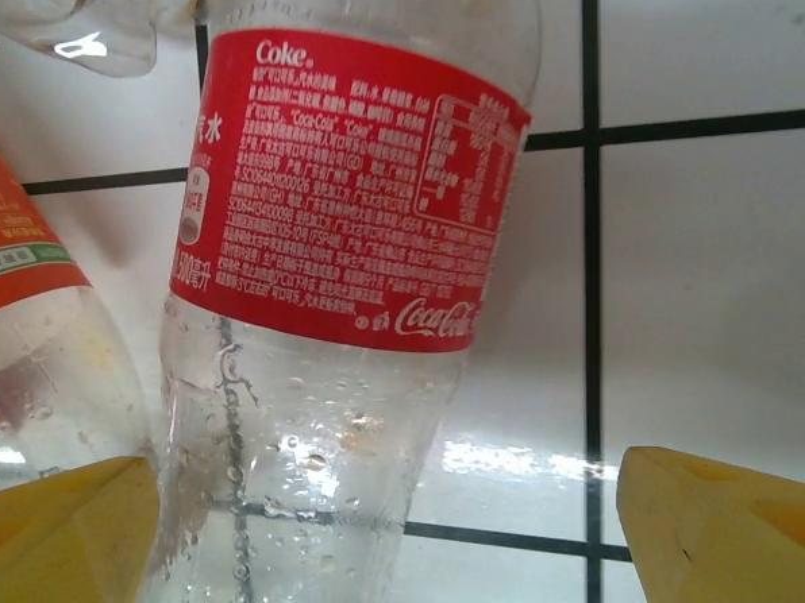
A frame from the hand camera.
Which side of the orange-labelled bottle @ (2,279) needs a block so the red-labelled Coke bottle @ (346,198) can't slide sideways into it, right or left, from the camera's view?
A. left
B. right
B
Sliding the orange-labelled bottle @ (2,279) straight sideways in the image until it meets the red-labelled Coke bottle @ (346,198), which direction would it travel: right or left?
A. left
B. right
B
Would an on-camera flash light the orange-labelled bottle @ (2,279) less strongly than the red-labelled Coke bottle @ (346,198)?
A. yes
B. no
A
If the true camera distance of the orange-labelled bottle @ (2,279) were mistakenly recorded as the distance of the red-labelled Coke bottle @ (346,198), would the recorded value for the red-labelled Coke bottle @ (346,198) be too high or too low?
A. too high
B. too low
A
